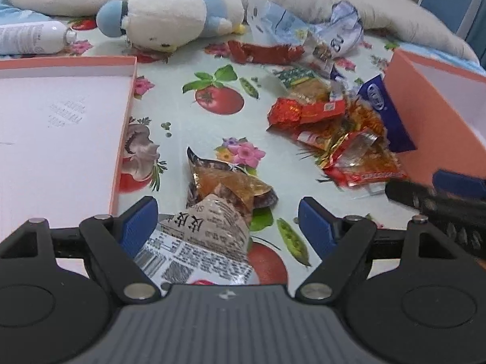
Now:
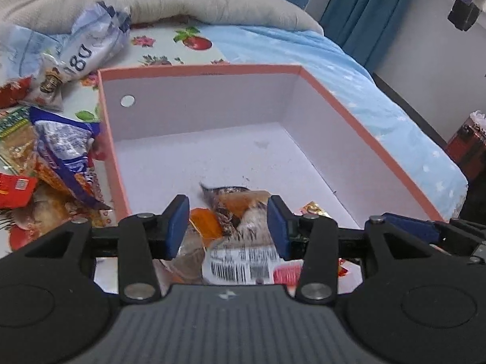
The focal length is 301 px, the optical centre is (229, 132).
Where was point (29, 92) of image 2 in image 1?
[302, 57]
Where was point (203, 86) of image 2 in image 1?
[444, 80]
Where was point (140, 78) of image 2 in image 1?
[416, 63]
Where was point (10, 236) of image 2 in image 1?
[318, 164]
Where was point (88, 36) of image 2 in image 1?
[342, 26]
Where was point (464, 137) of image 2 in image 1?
out of view
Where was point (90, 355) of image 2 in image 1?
on the gripper
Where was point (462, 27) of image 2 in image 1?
out of view
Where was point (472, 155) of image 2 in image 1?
out of view
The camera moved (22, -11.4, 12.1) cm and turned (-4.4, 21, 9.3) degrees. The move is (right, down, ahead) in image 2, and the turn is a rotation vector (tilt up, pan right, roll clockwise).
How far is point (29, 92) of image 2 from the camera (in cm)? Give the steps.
In image 1: (302, 57)
Lens distortion: too large to triangulate
Depth ≈ 38.2 cm
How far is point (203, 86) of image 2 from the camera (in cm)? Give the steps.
In image 1: (444, 80)
Lens distortion: too large to triangulate
Depth ≈ 40.1 cm
